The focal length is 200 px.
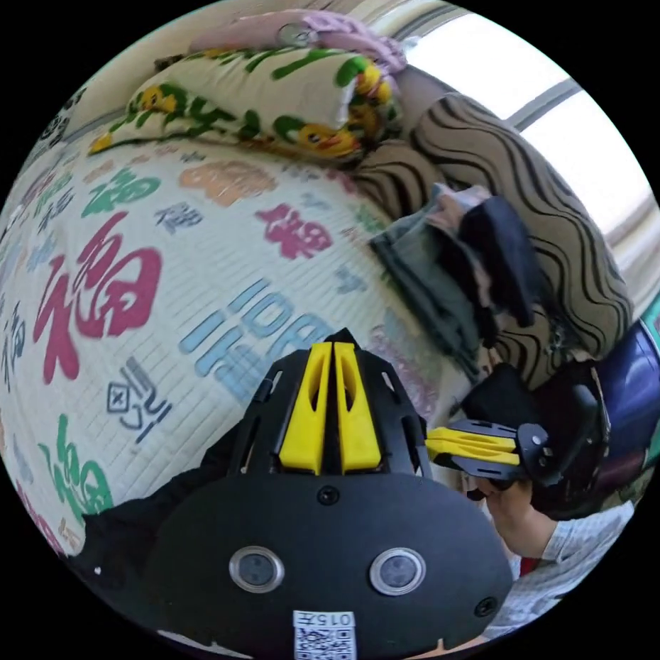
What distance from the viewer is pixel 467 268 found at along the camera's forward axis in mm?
313

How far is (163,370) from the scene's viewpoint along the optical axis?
14.8 cm

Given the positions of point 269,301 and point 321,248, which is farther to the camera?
point 321,248

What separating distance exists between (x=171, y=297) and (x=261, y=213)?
203mm

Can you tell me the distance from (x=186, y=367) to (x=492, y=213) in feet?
1.494

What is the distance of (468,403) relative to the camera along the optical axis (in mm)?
253

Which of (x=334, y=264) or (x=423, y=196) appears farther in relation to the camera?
(x=423, y=196)

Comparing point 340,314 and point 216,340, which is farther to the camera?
point 340,314

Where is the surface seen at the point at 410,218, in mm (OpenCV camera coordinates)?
(174, -246, 376)

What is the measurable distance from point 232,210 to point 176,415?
29.8 centimetres

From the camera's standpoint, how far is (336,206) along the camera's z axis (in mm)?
410

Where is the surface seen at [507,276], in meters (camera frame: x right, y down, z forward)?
(0.281, -0.089, 0.235)

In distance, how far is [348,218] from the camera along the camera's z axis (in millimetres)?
408

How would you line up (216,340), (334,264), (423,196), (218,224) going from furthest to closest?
(423,196) → (334,264) → (218,224) → (216,340)

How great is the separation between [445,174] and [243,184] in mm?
545

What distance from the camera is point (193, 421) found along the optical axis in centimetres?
14.4

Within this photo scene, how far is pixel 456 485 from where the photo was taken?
0.237m

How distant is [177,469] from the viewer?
0.117 metres

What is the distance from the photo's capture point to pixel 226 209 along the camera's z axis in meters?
0.262

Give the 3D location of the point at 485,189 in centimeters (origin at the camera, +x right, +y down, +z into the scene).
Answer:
(39.7, -36.9, 34.1)

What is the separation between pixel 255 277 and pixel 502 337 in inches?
29.00

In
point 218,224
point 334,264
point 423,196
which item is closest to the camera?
point 218,224

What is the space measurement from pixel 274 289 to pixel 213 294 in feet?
0.241
